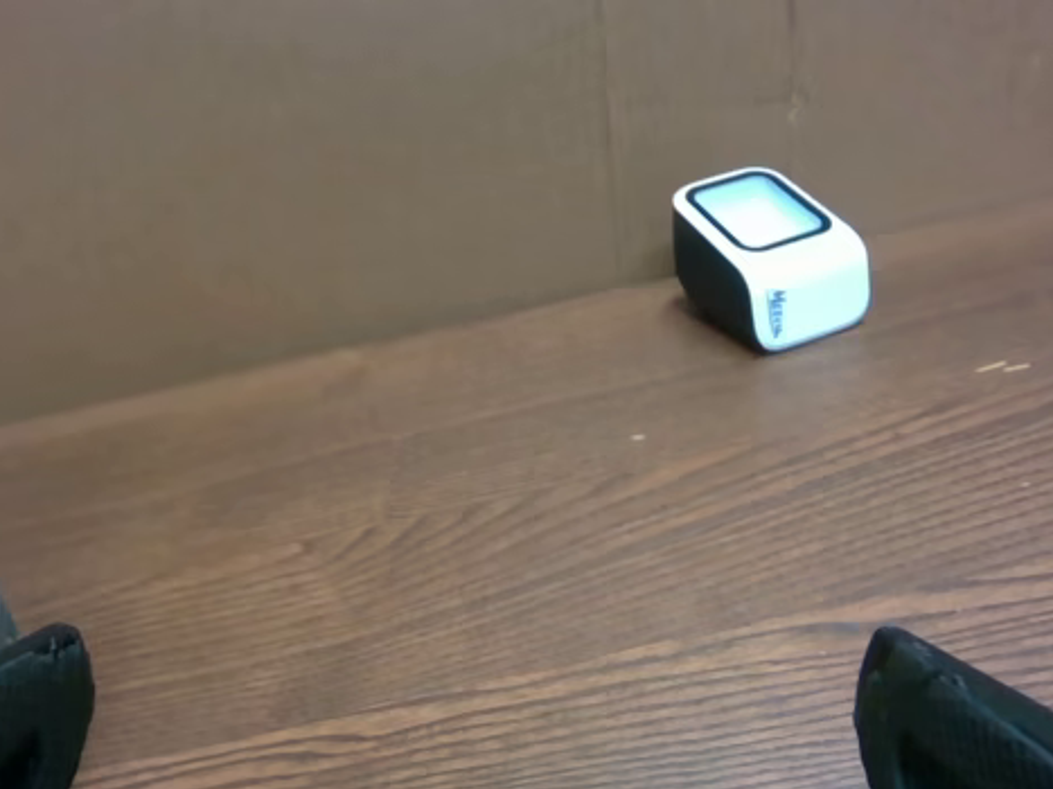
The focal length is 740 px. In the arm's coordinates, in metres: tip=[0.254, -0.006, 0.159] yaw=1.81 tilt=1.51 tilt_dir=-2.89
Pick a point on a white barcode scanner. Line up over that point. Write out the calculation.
White barcode scanner: pixel (770, 258)
Spot straight below the gripper: below the picture
Gap right in the picture: about 0.178 m
Gap up in the picture: about 0.387 m
Picture right, in the arm's axes = (cos(yaw), sin(yaw)) = (cos(1.81), sin(1.81)) = (-0.237, 0.972)
Picture up, in the arm's axes = (-sin(yaw), cos(yaw)) = (-0.972, -0.237)
Move = gap right * picture right + gap up * picture up = 0.178 * (-0.237, 0.972) + 0.387 * (-0.972, -0.237) = (-0.418, 0.081) m
Target = tip + move = (0.254, -0.006) + (-0.418, 0.081) = (-0.164, 0.075) m
Distance to move = sqrt((-0.418)^2 + 0.081^2) = 0.426 m
Lined up before the move (within 0.02 m)? 0.426 >= 0.02, so no
